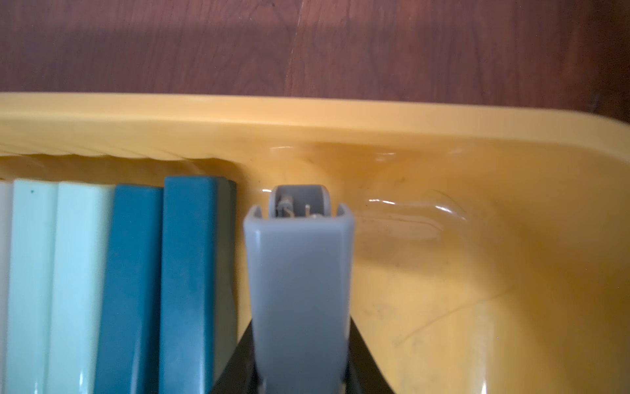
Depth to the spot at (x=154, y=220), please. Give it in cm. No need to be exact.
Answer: 11 cm
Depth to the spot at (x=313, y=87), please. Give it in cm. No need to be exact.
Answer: 13 cm
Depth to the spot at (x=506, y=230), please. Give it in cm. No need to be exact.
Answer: 12 cm
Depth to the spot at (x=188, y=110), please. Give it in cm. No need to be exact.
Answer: 7 cm
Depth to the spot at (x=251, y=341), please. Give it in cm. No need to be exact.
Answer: 8 cm
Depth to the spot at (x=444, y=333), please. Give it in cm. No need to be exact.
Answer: 13 cm
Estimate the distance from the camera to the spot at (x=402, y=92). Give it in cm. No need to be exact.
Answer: 13 cm
